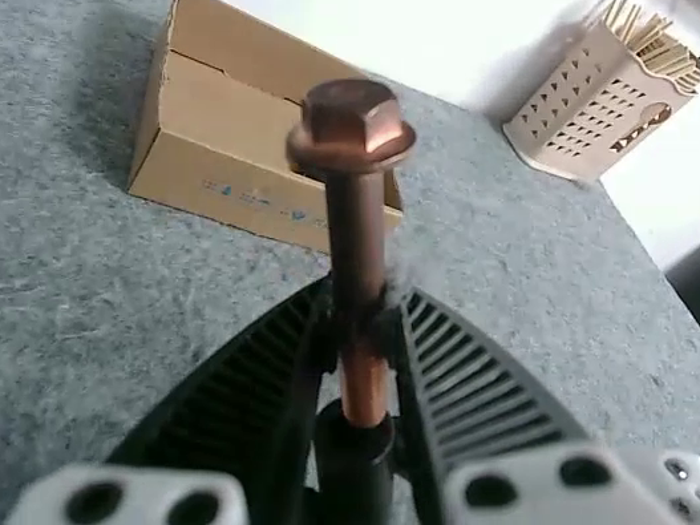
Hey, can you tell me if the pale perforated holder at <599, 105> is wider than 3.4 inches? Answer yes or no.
yes
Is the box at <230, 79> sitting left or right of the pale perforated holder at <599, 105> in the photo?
left
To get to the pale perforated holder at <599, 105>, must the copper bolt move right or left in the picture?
right
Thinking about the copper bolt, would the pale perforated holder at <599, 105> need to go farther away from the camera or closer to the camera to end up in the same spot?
closer
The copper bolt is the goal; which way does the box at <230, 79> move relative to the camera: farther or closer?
closer
